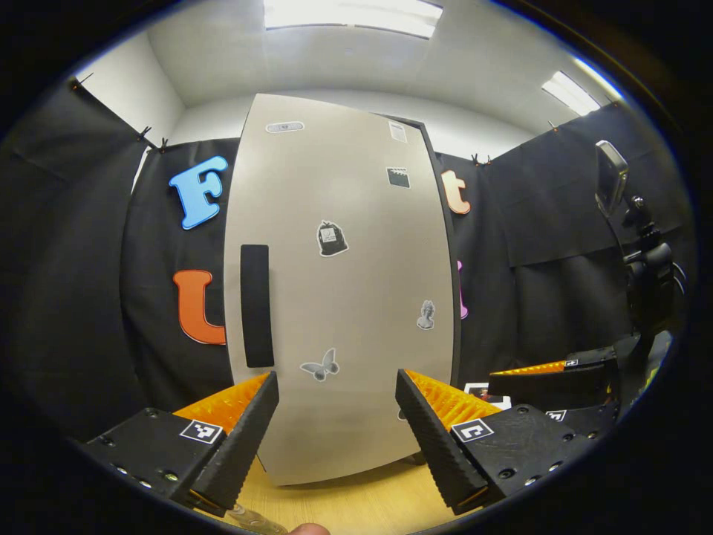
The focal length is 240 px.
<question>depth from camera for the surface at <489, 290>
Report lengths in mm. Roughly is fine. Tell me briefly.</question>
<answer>Close to 968 mm.</answer>
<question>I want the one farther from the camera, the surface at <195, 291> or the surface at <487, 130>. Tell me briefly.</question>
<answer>The surface at <487, 130> is farther.</answer>
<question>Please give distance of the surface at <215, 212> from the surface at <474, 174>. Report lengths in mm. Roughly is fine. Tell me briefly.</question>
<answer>~1295 mm</answer>
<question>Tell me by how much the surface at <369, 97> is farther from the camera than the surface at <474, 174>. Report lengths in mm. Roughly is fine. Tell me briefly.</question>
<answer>Something like 205 mm.</answer>
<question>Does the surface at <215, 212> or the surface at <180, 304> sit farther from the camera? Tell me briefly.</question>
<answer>The surface at <215, 212> is further.</answer>
